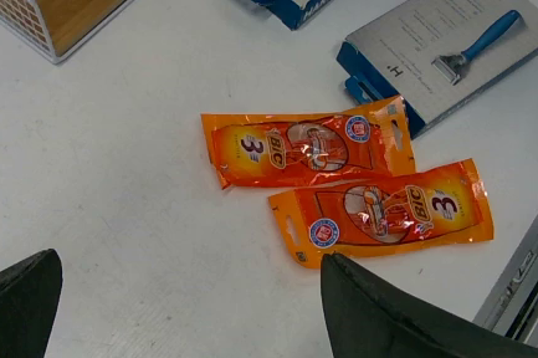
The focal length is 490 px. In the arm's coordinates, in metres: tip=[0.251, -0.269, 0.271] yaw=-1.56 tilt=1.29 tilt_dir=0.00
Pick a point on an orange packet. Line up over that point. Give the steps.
Orange packet: at (256, 149)
Where the gripper would land: (189, 352)
Error right in the image ~ 0.054 m
Error up in the image ~ 0.169 m
Image right, in the arm's axes = (cos(yaw), sin(yaw)) = (cos(-1.56), sin(-1.56)) = (0.011, -1.000)
Image up, in the arm's axes = (-sin(yaw), cos(yaw)) = (1.000, 0.011)
Move = error right * image right + error up * image up = 0.054 * (0.011, -1.000) + 0.169 * (1.000, 0.011) = (0.170, -0.052) m
New position = tip + move = (0.251, -0.269) + (0.170, -0.052) = (0.421, -0.321) m
Length of the move = sqrt(0.170**2 + (-0.052)**2) = 0.178 m
Lined up before moving (within 0.02 m)? 0.178 >= 0.02, so no
